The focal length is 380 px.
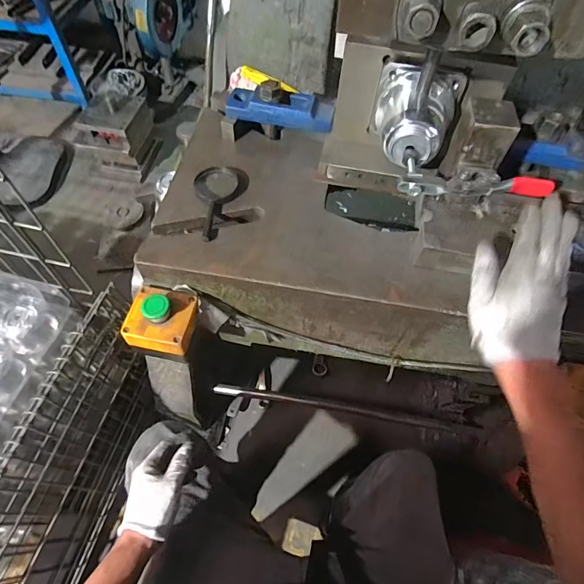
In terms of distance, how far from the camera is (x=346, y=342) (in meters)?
0.574

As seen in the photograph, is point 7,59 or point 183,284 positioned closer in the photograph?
point 183,284

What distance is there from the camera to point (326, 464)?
1.082 m

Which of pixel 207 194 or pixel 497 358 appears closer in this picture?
pixel 497 358

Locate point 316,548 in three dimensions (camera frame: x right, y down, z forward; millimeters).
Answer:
(34, 356, 530)

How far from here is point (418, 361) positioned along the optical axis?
580 millimetres

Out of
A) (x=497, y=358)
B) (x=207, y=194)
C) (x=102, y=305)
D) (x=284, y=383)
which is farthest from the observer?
(x=284, y=383)

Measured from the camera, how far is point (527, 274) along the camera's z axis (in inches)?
13.59

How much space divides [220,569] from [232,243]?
0.424 metres

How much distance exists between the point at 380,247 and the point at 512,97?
35.4cm

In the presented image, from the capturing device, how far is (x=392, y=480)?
1.978 ft

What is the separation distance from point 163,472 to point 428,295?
1.313ft

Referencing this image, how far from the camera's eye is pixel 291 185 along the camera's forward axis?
1.828 ft

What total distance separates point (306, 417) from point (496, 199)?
83.3 cm

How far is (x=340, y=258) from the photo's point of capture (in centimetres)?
49.7

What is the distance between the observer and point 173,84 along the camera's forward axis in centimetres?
176.0

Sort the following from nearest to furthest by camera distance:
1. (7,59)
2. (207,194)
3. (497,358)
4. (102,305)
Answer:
(497,358)
(207,194)
(102,305)
(7,59)

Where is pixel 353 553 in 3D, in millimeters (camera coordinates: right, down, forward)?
(84, 354, 518)

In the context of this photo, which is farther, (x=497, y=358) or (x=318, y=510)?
(x=318, y=510)

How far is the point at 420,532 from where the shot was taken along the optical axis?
545 mm

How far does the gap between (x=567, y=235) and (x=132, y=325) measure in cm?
48.7

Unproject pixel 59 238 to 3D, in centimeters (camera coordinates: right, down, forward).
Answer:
(-83.6, -19.4, 137.7)

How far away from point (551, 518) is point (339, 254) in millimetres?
338
